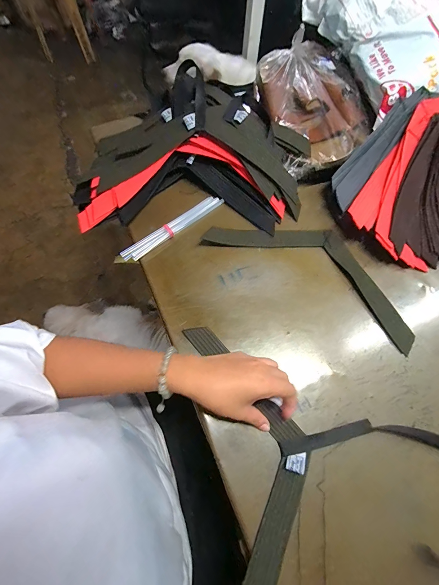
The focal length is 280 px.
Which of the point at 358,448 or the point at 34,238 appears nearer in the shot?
the point at 358,448

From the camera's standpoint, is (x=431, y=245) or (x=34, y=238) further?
(x=34, y=238)

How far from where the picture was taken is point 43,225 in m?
1.396

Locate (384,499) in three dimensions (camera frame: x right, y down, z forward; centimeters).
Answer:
(19.1, 24.0, 32.2)

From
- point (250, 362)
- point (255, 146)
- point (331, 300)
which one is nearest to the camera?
point (250, 362)

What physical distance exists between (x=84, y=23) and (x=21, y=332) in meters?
2.658

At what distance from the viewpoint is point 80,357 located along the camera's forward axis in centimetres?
31.5

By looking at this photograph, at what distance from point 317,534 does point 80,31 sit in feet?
9.303

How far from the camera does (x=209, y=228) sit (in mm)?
456

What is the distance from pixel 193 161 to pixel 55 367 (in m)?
0.371

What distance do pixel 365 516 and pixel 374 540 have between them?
24mm

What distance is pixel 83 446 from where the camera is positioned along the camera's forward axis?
22.3 centimetres

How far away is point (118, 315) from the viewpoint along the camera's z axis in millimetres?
1024

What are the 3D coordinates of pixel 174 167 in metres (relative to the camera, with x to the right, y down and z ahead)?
(-0.077, -0.217, 0.482)

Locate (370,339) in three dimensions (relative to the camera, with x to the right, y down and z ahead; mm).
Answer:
(217, 67, 399)

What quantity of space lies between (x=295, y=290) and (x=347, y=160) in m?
0.234

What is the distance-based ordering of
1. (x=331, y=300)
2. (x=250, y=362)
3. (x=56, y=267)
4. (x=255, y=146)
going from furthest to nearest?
1. (x=56, y=267)
2. (x=255, y=146)
3. (x=331, y=300)
4. (x=250, y=362)

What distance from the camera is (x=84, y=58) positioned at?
2100mm

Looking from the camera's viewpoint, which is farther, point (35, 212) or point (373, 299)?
point (35, 212)

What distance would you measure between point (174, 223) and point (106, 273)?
0.880 metres

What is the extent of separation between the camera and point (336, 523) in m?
0.312

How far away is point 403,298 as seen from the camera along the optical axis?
0.429 m

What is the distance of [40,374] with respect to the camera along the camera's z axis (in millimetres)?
284
